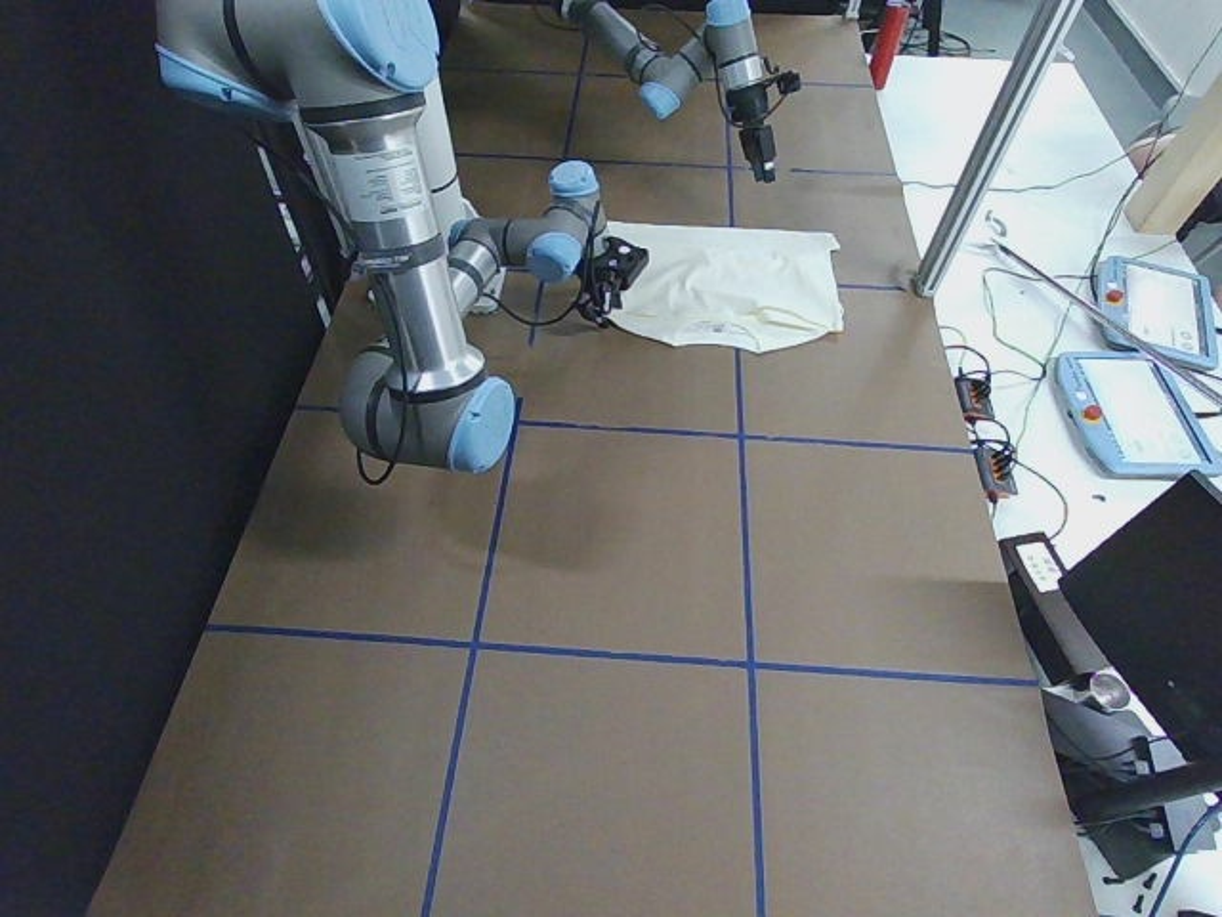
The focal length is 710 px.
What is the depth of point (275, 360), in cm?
128.2
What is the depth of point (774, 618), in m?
1.043
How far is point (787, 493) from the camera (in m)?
1.169
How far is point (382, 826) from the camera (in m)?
0.889
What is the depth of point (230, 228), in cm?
109.5
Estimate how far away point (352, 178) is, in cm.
67.0
